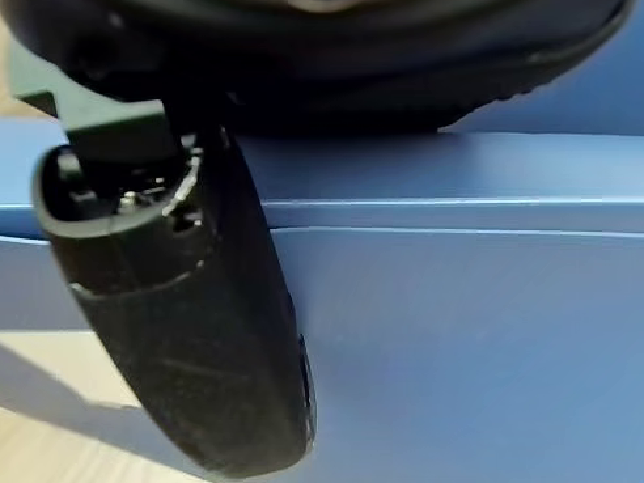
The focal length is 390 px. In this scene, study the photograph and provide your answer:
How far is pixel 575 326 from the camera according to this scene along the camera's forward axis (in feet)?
0.294

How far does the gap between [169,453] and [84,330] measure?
0.301ft

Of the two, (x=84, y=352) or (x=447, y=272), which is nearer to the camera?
(x=447, y=272)

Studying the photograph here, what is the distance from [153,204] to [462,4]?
4.8 cm

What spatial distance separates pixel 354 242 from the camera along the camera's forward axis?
8.2 cm

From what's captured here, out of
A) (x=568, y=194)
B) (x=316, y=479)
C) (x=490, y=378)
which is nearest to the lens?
(x=568, y=194)

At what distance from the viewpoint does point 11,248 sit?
96 mm

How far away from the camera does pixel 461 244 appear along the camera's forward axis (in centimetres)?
8.1

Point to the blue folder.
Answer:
(479, 347)

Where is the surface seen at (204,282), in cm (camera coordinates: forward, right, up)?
(6.1, -1.9, -0.6)

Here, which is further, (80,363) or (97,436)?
(97,436)

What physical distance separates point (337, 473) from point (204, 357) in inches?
4.12

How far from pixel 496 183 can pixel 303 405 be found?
6.0 cm

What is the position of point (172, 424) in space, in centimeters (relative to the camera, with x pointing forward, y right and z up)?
(7.8, -3.0, -3.7)

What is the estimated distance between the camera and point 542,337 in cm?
9.3

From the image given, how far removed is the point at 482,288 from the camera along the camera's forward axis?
0.087 m

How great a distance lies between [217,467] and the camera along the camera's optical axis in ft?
0.286

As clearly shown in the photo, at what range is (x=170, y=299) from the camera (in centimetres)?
6.0
